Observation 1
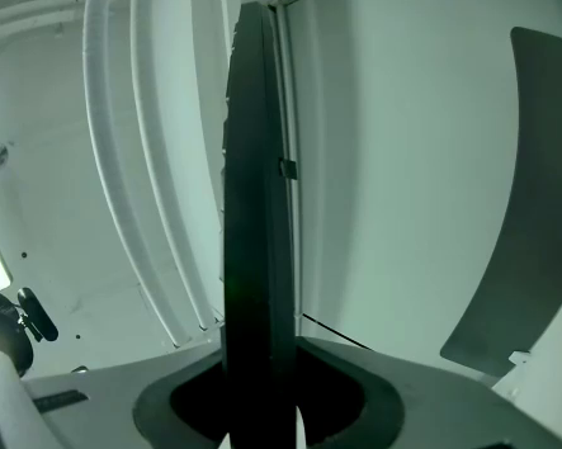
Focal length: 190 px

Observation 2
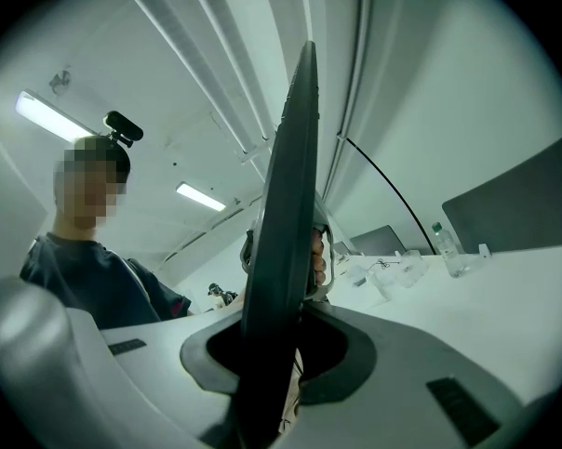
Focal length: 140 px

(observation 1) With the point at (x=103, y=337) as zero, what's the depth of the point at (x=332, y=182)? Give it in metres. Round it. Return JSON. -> {"estimate_m": -0.54}
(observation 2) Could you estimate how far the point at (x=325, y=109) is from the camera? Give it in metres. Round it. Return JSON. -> {"estimate_m": 0.72}
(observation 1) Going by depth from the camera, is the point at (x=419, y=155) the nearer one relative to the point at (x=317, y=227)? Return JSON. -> {"estimate": true}
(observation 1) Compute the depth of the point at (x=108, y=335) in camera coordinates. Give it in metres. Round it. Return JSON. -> {"estimate_m": 1.38}
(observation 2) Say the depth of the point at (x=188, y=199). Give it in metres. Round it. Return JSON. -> {"estimate_m": 2.46}
